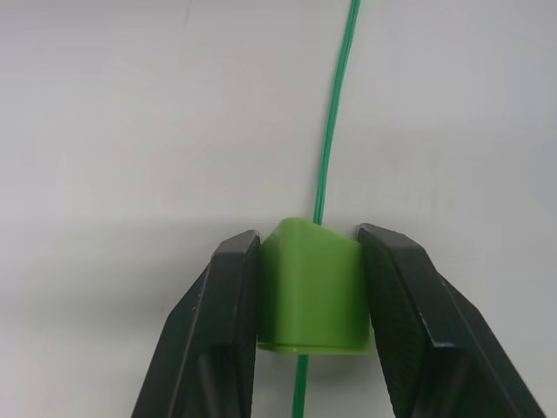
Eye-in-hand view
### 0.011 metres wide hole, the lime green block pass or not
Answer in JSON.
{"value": false}

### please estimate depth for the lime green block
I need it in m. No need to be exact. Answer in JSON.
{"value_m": 0.08}

